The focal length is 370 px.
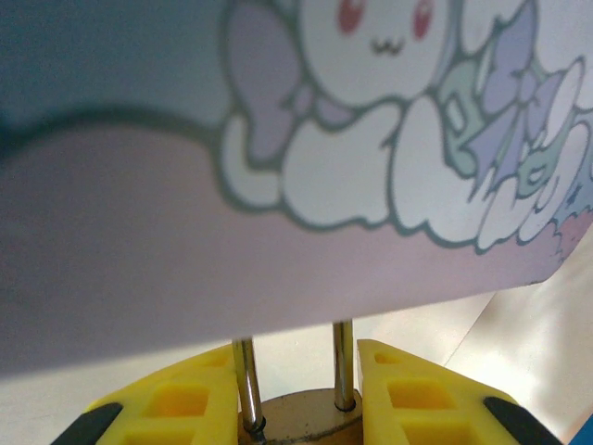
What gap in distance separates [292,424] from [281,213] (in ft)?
0.16

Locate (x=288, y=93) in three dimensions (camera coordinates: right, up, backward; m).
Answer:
(-0.001, 0.014, -0.040)

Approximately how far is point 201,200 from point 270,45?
0.059 feet

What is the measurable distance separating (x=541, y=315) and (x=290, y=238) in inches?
19.57

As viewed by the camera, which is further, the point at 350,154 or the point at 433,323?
the point at 433,323

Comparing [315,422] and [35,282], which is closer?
[35,282]

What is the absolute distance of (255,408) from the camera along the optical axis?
0.07 meters

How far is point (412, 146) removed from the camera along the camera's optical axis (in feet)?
0.17

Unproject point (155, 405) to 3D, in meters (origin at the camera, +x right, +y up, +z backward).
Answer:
(-0.026, -0.033, -0.065)

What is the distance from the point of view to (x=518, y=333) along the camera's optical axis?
0.44 meters

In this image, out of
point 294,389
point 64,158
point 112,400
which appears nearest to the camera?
point 64,158

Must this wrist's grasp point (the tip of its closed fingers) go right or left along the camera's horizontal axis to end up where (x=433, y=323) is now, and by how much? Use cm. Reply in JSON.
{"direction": "right", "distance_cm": 11.5}

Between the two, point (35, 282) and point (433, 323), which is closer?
point (35, 282)

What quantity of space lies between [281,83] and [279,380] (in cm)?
17.8

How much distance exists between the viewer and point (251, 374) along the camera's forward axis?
76 mm

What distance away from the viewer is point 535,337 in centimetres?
43.3

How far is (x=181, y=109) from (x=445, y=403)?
6.7 cm

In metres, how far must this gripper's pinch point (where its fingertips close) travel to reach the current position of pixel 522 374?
0.46

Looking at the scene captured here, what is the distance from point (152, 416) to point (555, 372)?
0.50 metres

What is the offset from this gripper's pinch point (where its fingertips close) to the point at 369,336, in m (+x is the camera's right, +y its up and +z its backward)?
(0.046, -0.040, -0.147)

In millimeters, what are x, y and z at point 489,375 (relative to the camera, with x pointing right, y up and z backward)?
(242, -192, -453)

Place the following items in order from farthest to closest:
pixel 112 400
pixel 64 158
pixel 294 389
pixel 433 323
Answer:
1. pixel 433 323
2. pixel 294 389
3. pixel 112 400
4. pixel 64 158

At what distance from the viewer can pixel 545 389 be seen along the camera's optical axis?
1.363 ft

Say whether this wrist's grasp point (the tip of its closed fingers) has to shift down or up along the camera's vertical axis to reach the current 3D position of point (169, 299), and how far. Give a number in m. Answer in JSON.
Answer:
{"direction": "up", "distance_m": 0.025}

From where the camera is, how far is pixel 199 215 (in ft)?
0.14

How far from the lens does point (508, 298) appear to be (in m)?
0.46

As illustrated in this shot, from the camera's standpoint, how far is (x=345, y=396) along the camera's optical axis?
7.9 centimetres
